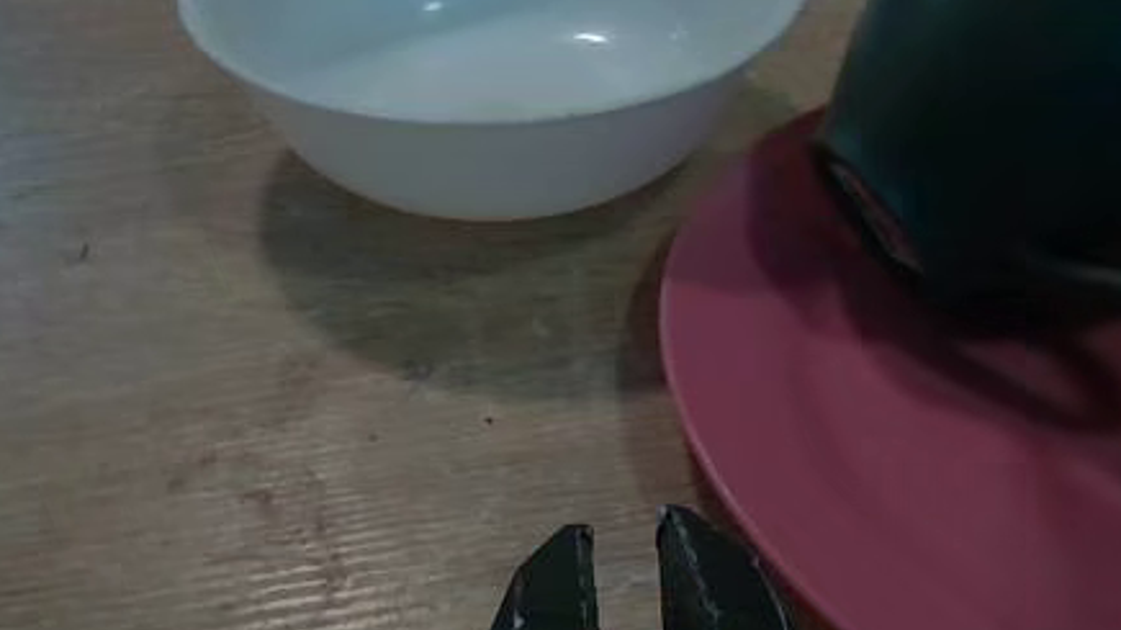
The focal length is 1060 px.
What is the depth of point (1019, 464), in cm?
19.6
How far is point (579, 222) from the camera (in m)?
0.261
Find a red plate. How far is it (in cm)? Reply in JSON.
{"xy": [1083, 536], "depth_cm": 18.5}
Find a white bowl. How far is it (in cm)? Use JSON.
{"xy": [494, 29], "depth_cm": 30.8}
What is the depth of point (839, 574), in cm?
17.1
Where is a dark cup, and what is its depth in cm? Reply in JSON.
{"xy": [1083, 75], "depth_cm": 17.9}
